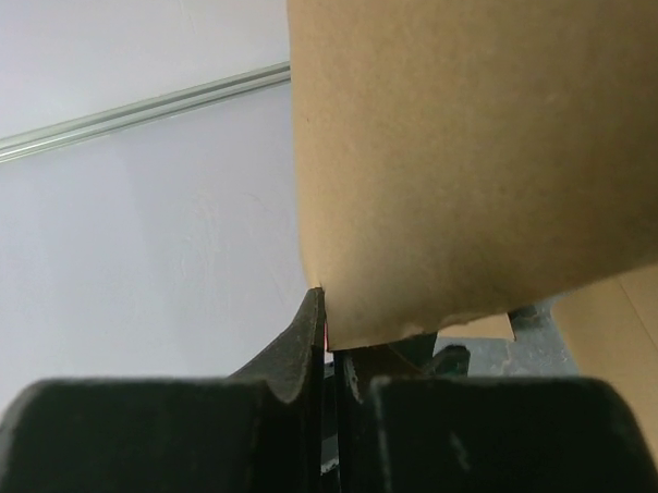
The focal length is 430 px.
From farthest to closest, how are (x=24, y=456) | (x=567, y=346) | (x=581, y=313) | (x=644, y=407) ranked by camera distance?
(x=567, y=346) → (x=581, y=313) → (x=644, y=407) → (x=24, y=456)

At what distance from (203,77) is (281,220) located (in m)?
0.308

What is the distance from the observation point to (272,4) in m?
0.675

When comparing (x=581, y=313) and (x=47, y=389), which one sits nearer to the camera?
(x=47, y=389)

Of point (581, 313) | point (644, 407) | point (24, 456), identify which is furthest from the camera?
point (581, 313)

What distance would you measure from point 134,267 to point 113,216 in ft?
0.340

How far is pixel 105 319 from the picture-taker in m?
0.749

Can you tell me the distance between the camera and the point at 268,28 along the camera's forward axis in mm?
729

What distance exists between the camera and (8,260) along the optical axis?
0.756 meters

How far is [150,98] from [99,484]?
88.5 cm

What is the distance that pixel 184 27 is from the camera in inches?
26.24

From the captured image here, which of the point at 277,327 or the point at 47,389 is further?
the point at 277,327

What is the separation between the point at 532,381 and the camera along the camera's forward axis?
0.111 feet

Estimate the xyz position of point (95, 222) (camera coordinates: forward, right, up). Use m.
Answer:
(0.775, -0.425, 0.044)

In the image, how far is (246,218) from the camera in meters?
0.794

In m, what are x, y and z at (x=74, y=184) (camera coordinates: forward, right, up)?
(0.783, -0.468, 0.114)

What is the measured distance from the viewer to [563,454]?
0.030m

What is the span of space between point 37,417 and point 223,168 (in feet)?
2.657

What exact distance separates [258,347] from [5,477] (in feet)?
2.465

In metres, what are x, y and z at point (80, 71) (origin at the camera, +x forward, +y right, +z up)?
(0.683, -0.400, 0.282)

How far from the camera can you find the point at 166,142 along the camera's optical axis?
31.75 inches

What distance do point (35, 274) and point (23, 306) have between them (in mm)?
57

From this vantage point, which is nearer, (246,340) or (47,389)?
(47,389)
